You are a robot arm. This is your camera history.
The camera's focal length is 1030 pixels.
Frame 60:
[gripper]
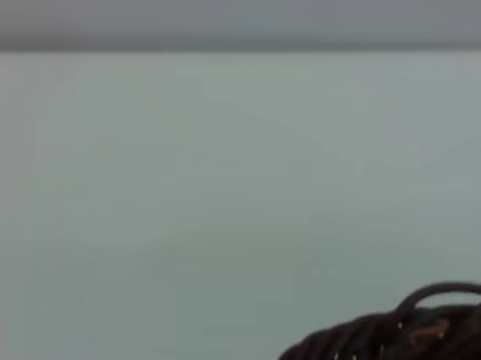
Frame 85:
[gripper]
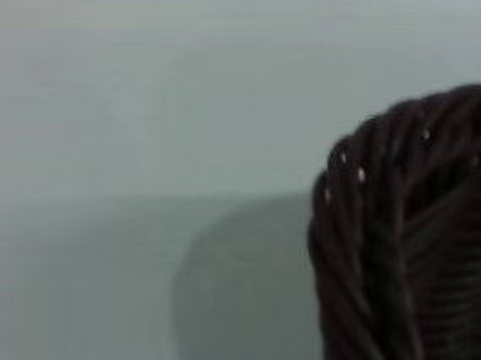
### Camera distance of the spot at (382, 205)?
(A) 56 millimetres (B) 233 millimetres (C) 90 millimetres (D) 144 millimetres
(B)

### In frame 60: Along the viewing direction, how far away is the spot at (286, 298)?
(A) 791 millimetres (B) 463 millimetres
(B)

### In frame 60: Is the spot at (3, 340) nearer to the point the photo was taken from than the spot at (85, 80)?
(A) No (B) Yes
(B)

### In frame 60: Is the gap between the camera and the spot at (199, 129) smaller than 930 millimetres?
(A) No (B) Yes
(B)

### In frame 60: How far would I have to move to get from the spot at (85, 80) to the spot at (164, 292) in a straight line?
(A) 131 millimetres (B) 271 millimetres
(A)

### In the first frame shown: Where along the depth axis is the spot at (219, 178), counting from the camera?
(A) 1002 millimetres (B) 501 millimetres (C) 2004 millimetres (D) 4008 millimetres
(B)

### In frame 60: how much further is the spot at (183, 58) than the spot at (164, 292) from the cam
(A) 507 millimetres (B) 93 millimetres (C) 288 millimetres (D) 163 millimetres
(B)

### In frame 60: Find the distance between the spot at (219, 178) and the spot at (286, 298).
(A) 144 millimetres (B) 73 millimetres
(B)

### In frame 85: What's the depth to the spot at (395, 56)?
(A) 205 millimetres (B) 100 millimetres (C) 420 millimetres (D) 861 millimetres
(C)

